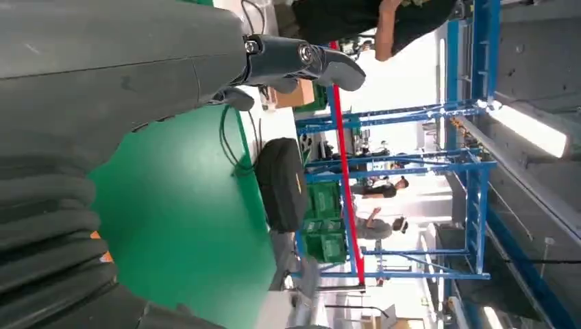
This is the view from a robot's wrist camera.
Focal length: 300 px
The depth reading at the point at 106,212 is 359 millimetres.
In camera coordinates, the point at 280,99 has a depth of 1040 millimetres.
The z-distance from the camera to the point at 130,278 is 381 millimetres.
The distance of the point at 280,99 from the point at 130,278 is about 781 millimetres.
